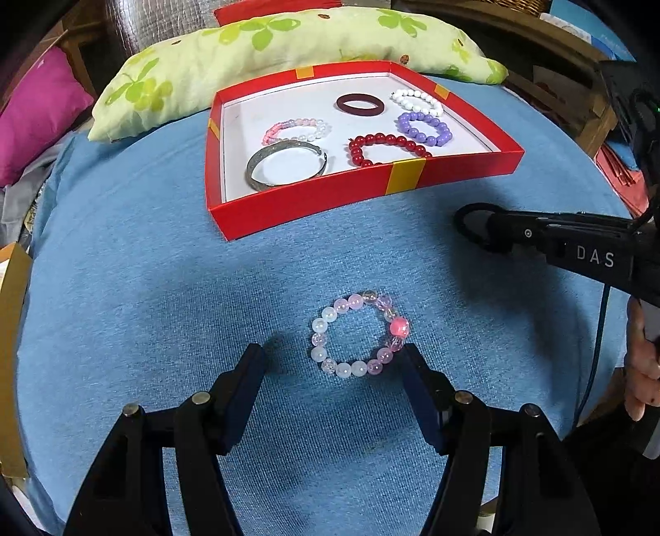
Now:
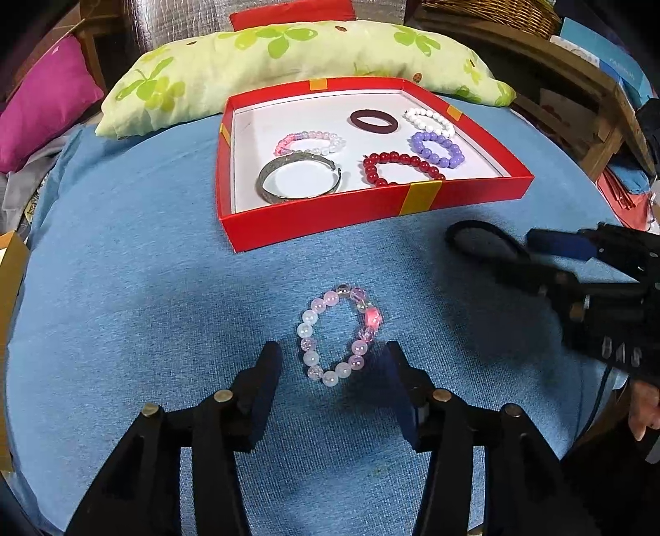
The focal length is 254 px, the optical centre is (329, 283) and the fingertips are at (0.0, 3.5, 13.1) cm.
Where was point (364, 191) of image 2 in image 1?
[348, 172]
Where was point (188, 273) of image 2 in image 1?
[182, 264]
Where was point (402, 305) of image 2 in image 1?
[390, 282]
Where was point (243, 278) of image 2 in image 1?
[234, 264]
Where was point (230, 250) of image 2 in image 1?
[222, 239]
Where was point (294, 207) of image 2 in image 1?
[280, 193]
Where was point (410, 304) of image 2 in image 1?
[398, 280]
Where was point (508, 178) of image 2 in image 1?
[497, 153]
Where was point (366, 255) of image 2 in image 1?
[353, 235]
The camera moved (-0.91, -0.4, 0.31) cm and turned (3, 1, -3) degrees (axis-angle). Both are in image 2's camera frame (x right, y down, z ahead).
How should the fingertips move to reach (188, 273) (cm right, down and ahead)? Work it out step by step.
Same point in image 1: (182, 264)
Lens distortion: too large to triangulate
Depth by eye: about 14.8 cm
Right of the camera: about -9.3 cm
Down from the camera: about -0.6 cm
From the fingertips = (right, down, depth) - fingertips = (-9.3, -0.6, 14.8) - (0.0, 3.5, 13.1) = (-9.3, -4.1, 1.7) cm
Between the fingers? no
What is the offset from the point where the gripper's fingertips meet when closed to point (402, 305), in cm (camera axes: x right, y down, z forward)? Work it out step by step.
Same point in image 1: (390, 282)
Lens distortion: small
Without the rotation = (390, 282) rotated by (-3, -1, 3) degrees = (385, 298)
Parallax in x = 385 - 402 = -17 px
Pixels from centre = 385 - 329 = 56 px
Depth = (focal length * move right - pixels from centre * move ahead) / parallax = (254 * (-0.91) - 56 * 0.31) / (-17) = (-231.14 - 17.36) / (-17) = -248.5 / (-17) = 14.6 cm
Right of the camera = (x - centre x) * depth / focal length = (402 - 329) * 14.6 / 254 = 4.2 cm
Down from the camera = (y - centre y) * depth / focal length = (305 - 283) * 14.6 / 254 = 1.3 cm
From the fingertips = (right, down, depth) - fingertips = (4.2, 1.3, 14.6) - (0.0, 3.5, 13.1) = (4.2, -2.2, 1.5) cm
Between the fingers? no
